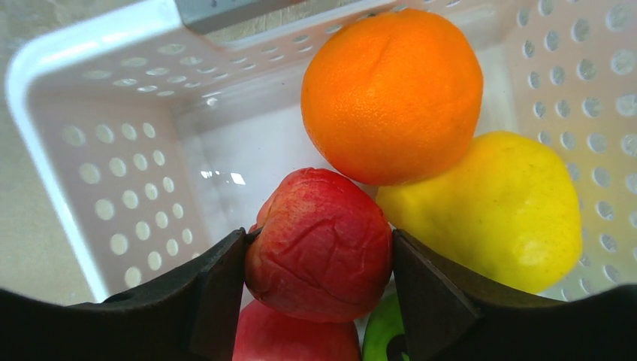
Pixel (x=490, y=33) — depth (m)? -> 0.173 metres
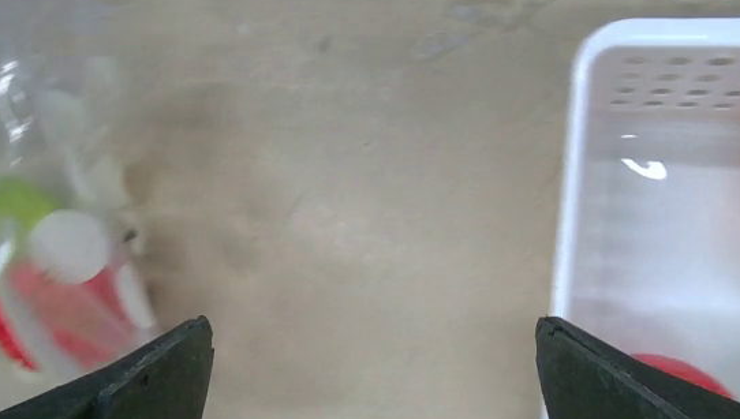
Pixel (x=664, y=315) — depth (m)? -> 0.277 metres
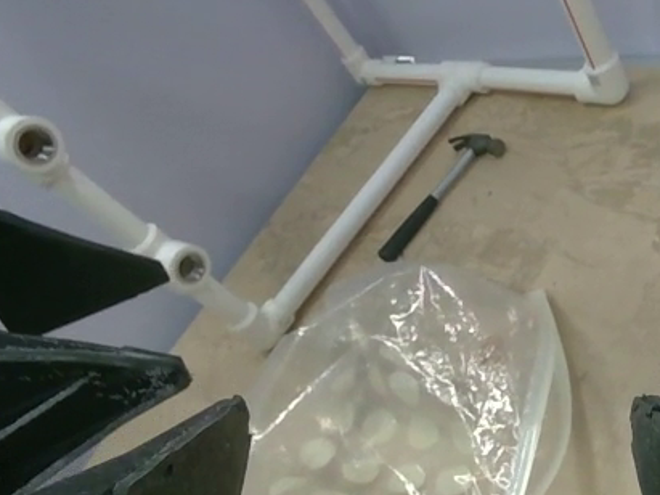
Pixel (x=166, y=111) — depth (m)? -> 0.801 metres
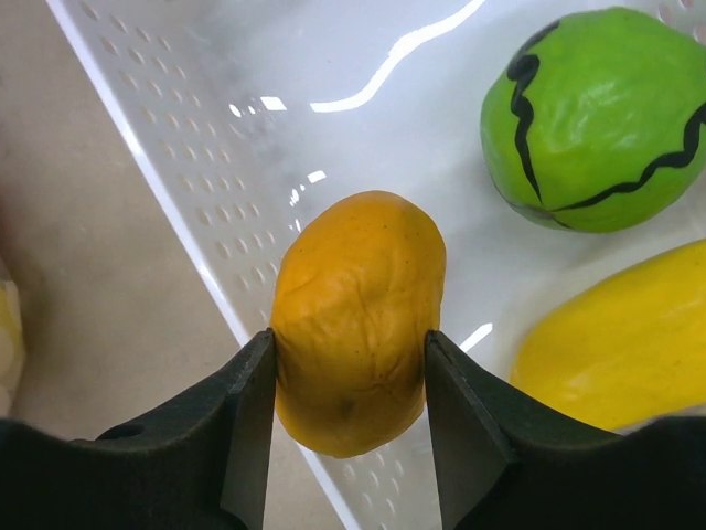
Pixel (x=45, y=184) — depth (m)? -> 0.275 metres
